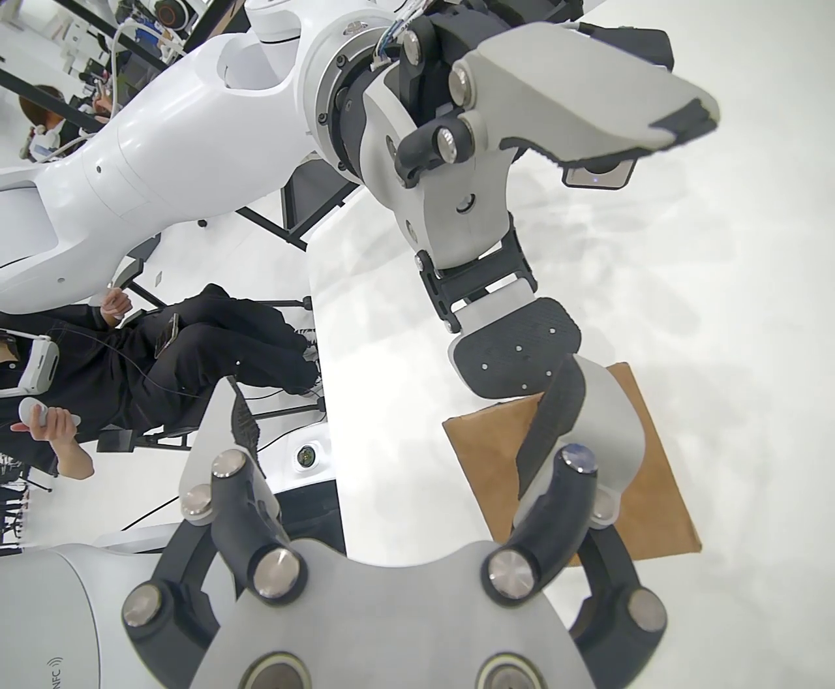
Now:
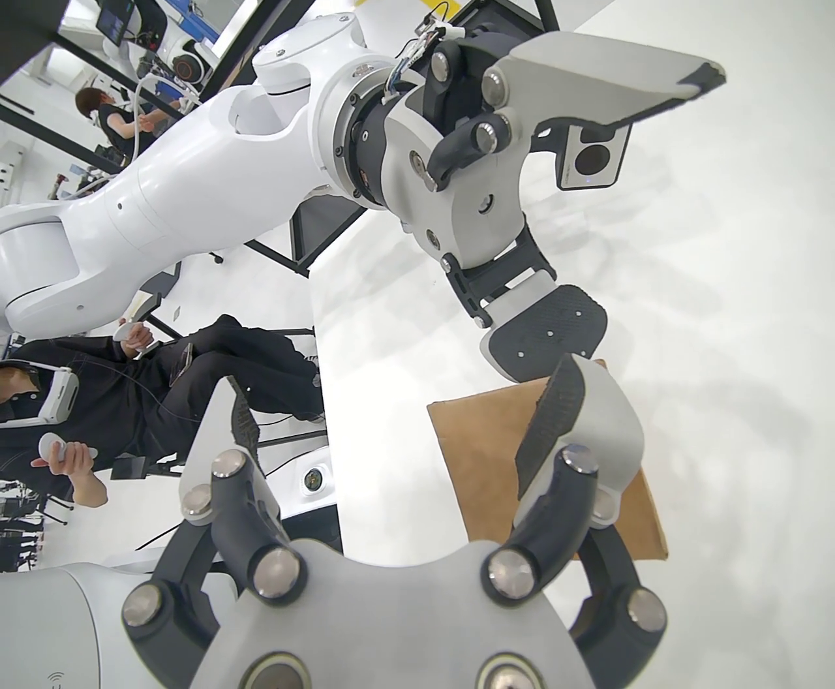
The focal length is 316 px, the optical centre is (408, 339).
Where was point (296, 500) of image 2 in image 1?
[289, 475]
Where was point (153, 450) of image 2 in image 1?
[140, 423]
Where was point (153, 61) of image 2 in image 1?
[133, 5]
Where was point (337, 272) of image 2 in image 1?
[333, 246]
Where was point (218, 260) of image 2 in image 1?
[201, 223]
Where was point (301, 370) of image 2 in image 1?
[292, 344]
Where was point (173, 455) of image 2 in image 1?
[161, 427]
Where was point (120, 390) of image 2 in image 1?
[103, 361]
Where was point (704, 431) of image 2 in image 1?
[715, 441]
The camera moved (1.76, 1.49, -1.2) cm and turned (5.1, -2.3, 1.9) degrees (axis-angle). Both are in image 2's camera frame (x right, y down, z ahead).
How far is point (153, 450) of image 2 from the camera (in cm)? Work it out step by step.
In image 1: (140, 423)
Lens distortion: too large to triangulate
Depth by eye ≈ 88.2 cm
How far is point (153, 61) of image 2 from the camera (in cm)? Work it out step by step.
In image 1: (133, 5)
Lens distortion: too large to triangulate
Depth by eye ≈ 156.7 cm
